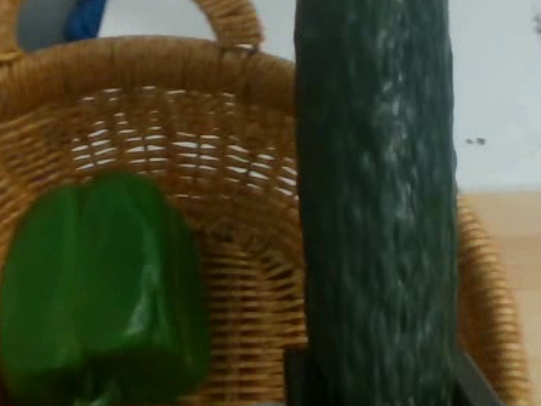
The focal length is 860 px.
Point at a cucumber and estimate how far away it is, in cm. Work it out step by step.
Position in the image: (376, 215)
Endpoints: (300, 213), (455, 210)
Size in pixels = sqrt((455 - 300)^2 + (213 - 210)^2) = 155 px
Actual size: about 2.7 cm
Depth = focal length * actual size / size in pixels = 860 * 2.7 / 155 = 15.0 cm
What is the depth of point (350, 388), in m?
0.147
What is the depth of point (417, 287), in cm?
14.7
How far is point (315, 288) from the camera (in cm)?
15.3
